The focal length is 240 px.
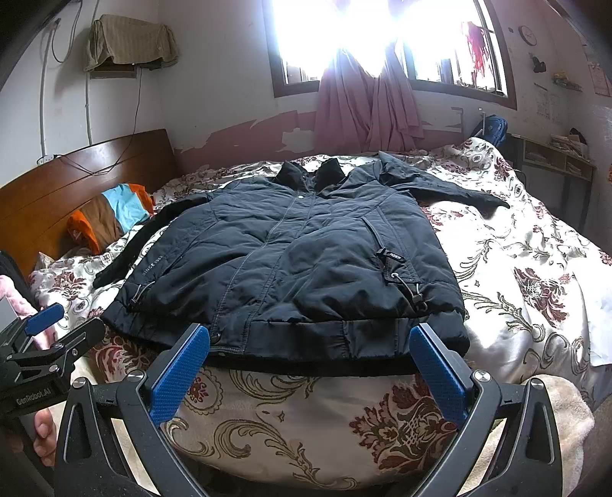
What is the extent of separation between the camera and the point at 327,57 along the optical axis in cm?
108.2

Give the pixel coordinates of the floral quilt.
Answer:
(528, 268)

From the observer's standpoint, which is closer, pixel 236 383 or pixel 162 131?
pixel 236 383

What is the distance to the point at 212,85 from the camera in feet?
4.055

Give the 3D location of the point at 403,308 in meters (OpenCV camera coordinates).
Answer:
(0.092, 0.049, 0.209)

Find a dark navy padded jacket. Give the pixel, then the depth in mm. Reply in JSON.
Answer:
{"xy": [291, 260], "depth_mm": 328}

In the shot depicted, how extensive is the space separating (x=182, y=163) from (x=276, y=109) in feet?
2.841

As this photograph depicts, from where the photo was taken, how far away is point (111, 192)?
2.817ft

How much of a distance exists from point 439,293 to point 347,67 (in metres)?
1.505

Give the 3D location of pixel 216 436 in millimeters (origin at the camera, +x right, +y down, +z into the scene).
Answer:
(-99, 193, 185)

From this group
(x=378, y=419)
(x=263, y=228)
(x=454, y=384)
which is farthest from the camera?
(x=263, y=228)

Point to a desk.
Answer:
(555, 157)

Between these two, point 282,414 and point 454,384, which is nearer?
point 454,384

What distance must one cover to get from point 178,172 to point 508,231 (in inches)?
76.09

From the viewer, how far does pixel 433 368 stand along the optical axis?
88 millimetres

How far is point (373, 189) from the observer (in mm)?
624

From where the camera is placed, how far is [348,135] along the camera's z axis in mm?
1320

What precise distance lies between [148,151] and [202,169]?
1.608 ft

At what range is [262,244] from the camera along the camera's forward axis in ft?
1.335

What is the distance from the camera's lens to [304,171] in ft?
2.703
